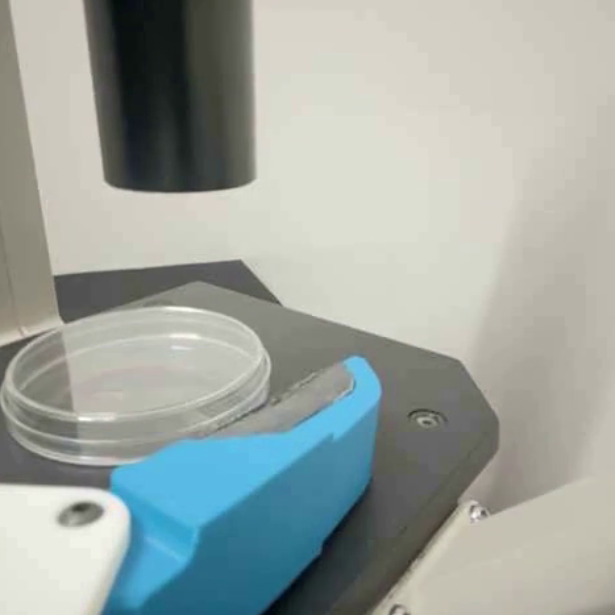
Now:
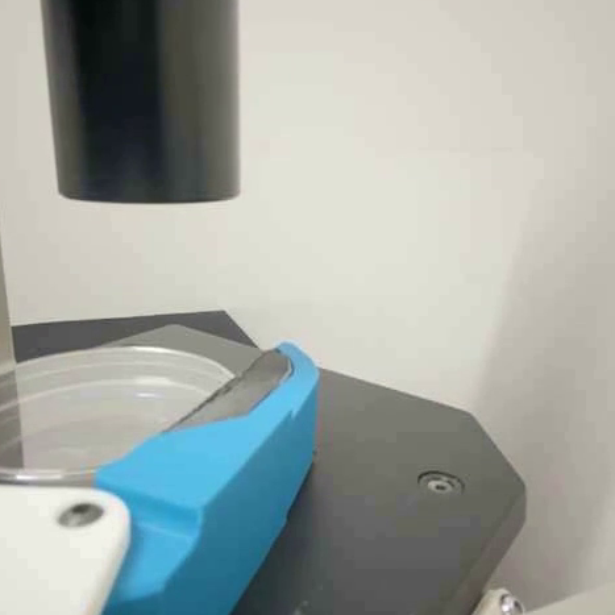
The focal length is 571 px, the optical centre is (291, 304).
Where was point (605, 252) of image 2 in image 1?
[580, 282]
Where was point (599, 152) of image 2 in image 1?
[573, 194]
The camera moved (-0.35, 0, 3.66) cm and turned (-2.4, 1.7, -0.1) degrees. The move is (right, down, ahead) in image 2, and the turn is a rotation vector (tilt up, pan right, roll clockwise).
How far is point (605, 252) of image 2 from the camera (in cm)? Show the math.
In image 1: (580, 282)
Lens distortion: small
Corrected for the turn = (580, 282) rotated by (2.4, -1.7, 0.1) degrees = (560, 259)
Parallax in x = 560 - 605 = -45 px
Pixels from centre = 560 - 291 = 269 px
Depth = (focal length · move right - pixels from centre · move ahead) / parallax = (571 · (-0.35) - 269 · 3.66) / (-45) = (-199.85 - 984.54) / (-45) = -1184.39 / (-45) = 26.3 cm
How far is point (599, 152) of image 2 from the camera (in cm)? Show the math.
In image 1: (573, 194)
Lens distortion: small
Corrected for the turn = (573, 194) rotated by (2.4, -1.7, 0.1) degrees = (555, 171)
Parallax in x = 555 - 599 = -44 px
Pixels from centre = 555 - 291 = 264 px
Depth = (focal length · move right - pixels from centre · move ahead) / parallax = (571 · (-0.35) - 264 · 3.66) / (-44) = (-199.85 - 966.24) / (-44) = -1166.09 / (-44) = 26.5 cm
